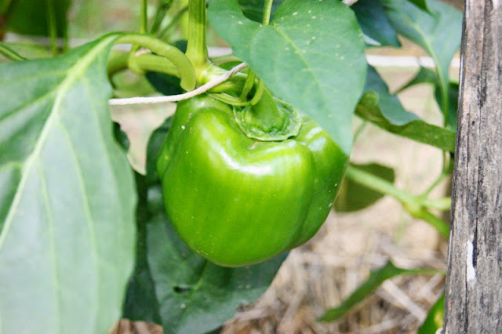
depth check: the green leaf near (x=372, y=288) vs the green bell pepper near (x=245, y=183), which is farther -> The green leaf.
How wide must the gripper open to fit around the green bell pepper near (x=245, y=183)? [inches] A rough figure will do. -> Roughly 3 inches.
